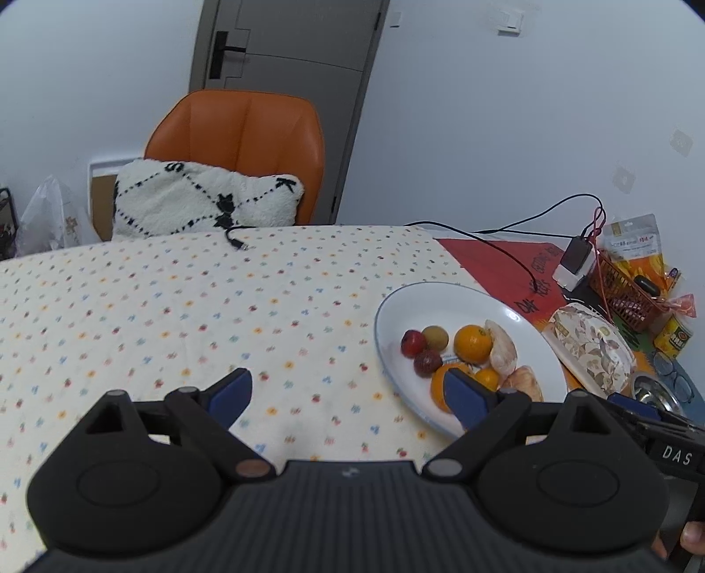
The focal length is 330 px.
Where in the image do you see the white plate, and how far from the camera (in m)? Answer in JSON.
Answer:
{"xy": [520, 321], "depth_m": 0.340}

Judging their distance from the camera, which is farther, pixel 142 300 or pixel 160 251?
pixel 160 251

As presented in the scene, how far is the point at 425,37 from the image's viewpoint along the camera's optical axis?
41.49 inches

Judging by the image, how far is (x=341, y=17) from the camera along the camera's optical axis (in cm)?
118.4

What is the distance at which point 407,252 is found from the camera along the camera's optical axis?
1.590 ft

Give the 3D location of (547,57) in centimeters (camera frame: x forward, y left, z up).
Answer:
(63.9, -58.5, 70.0)

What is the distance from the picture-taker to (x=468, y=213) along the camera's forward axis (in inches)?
41.94

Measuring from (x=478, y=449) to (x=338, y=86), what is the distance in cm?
176.2

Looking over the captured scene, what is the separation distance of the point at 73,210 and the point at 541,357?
165.9 centimetres

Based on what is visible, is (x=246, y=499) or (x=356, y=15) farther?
(x=356, y=15)

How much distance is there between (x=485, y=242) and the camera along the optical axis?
0.589 m

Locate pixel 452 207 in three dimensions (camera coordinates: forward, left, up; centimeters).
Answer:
(113.0, -37.8, 31.6)

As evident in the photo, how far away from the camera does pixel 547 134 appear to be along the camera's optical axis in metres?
0.728

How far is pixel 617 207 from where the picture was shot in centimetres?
58.7

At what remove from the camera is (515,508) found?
4.3 centimetres

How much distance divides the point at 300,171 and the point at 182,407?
74.3cm

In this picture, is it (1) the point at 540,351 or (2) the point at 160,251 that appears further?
(2) the point at 160,251

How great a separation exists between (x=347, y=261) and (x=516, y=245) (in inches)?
16.98

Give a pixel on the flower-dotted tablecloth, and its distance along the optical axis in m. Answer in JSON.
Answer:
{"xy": [176, 299], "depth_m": 0.303}
